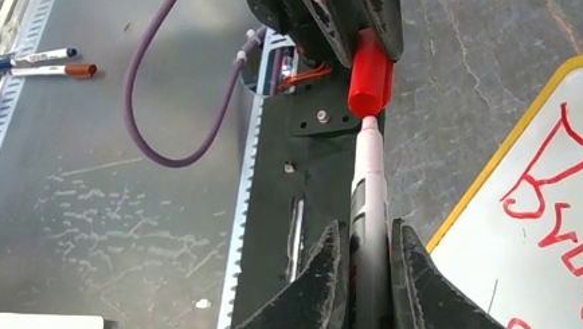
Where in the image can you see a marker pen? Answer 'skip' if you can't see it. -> <370, 172>
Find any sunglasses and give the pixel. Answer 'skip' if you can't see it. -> skip
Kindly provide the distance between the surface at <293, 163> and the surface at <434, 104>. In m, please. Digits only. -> 0.131
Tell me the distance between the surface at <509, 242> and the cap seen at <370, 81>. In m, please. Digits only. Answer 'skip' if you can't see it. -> 0.162
